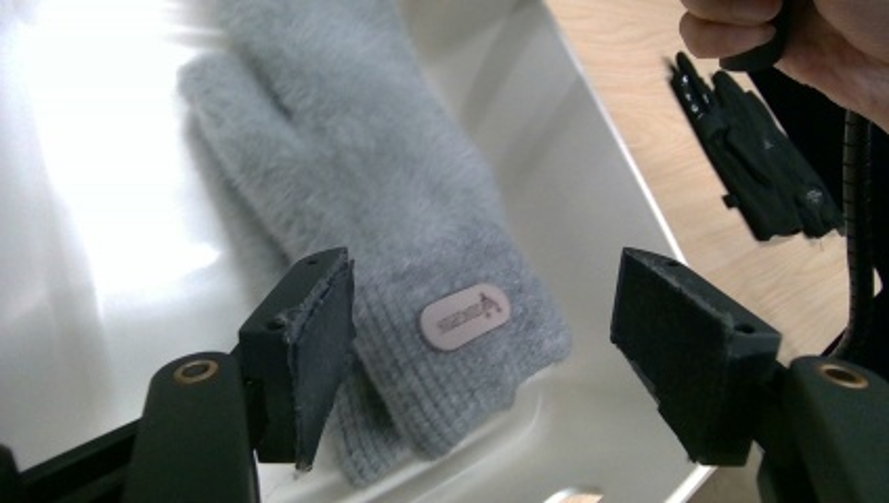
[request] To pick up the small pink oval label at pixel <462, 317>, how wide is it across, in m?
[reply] approx. 0.016 m
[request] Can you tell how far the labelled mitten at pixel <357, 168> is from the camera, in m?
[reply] approx. 0.158 m
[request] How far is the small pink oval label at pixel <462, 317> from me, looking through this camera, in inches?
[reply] approx. 6.0 in
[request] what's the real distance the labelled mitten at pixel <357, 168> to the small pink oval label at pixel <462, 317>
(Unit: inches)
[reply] approx. 2.5 in
